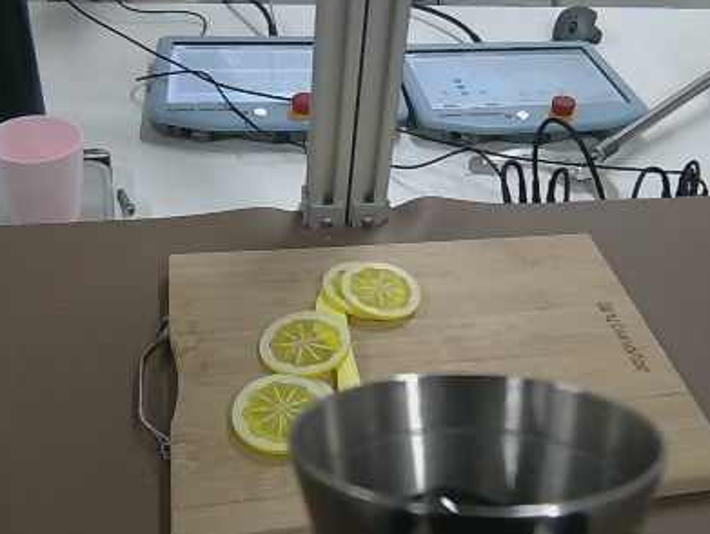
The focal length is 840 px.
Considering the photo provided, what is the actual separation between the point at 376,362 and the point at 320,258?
11.3 centimetres

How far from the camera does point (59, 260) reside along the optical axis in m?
0.625

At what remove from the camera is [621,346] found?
0.571 meters

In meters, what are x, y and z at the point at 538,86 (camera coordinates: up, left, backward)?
(0.233, -0.236, -1.078)

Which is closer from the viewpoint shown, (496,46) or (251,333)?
(251,333)

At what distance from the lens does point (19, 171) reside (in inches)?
27.32

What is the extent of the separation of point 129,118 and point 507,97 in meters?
0.458

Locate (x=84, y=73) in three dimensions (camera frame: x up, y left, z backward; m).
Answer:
(0.242, 0.337, -1.068)

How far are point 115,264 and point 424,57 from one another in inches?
24.77

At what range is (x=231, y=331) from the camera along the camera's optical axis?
55.5cm

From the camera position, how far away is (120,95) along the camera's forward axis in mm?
1034

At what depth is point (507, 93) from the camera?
1.058 metres

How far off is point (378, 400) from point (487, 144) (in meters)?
0.748

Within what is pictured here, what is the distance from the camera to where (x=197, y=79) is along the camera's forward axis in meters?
1.016

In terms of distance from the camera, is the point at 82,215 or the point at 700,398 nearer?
the point at 700,398

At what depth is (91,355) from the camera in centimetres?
55.3

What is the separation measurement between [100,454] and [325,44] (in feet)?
0.995

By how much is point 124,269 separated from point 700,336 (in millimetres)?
422

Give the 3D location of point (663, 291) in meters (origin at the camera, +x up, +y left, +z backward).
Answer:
(-0.019, -0.240, -0.647)

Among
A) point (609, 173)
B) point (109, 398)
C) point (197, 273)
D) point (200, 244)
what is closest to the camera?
point (109, 398)

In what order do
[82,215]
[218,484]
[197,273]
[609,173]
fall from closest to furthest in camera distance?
[218,484] < [197,273] < [82,215] < [609,173]

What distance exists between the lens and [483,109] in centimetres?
101.8

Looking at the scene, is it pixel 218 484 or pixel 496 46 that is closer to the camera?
pixel 218 484
